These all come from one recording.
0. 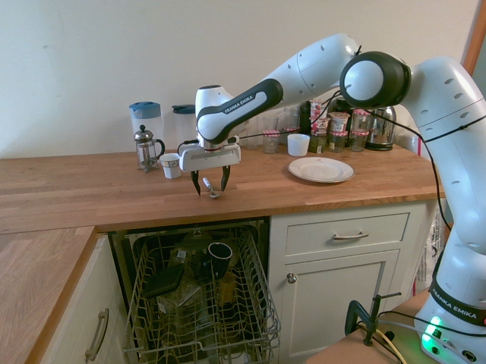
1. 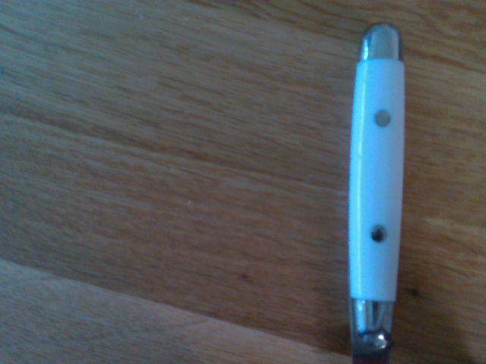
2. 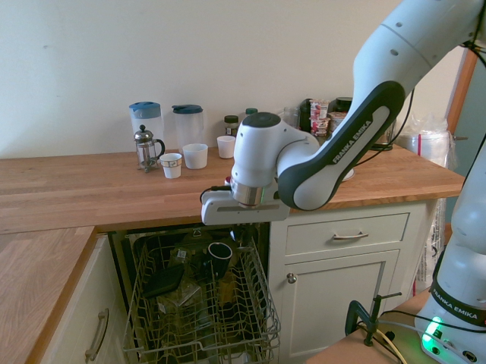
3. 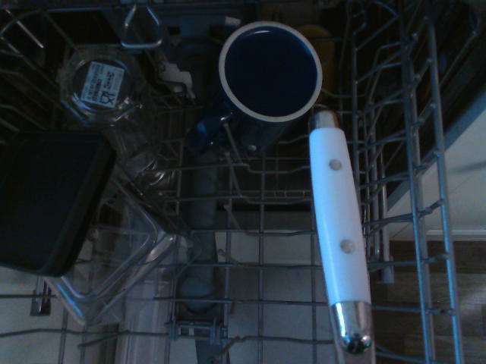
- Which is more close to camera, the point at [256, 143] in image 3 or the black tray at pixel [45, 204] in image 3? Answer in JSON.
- {"estimate": "black tray at pixel [45, 204] in image 3"}
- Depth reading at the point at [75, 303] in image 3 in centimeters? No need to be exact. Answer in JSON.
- {"estimate_cm": 35}
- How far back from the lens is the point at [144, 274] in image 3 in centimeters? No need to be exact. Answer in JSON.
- {"estimate_cm": 37}
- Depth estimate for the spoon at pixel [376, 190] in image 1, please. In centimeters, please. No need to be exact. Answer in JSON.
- {"estimate_cm": 14}
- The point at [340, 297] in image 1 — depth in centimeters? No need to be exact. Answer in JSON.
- {"estimate_cm": 15}
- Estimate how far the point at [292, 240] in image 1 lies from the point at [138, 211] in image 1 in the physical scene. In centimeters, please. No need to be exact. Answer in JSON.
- {"estimate_cm": 5}
